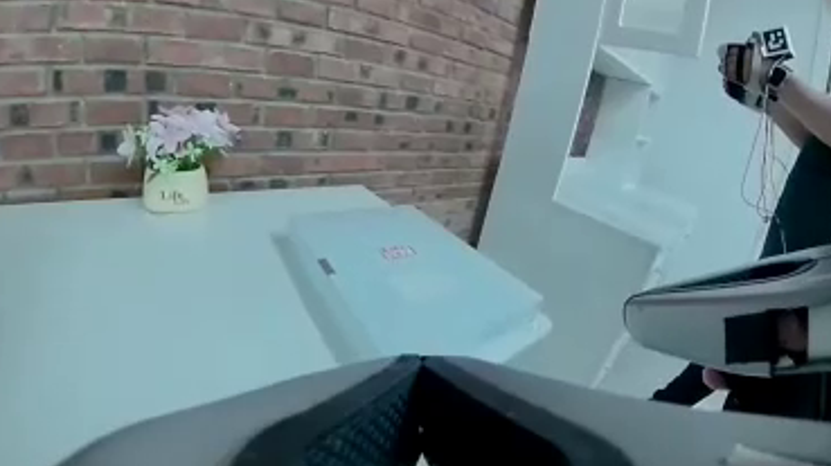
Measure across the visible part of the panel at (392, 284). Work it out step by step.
Real span ≈ 31.4 cm
Edge pixels: (292, 287), (520, 281)
Apparent span = sqrt((520 - 292)^2 + (287 - 281)^2) = 228 px
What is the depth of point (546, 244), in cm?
108.0
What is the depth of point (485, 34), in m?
1.023
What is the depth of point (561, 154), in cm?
101.0
